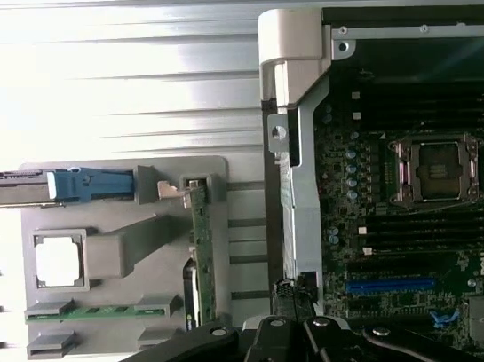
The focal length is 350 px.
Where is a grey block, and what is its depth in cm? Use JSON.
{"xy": [49, 346], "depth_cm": 34.7}
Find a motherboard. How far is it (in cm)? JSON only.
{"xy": [440, 175], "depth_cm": 36.1}
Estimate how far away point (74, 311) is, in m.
0.356
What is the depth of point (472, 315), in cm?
36.7
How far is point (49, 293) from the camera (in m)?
0.367
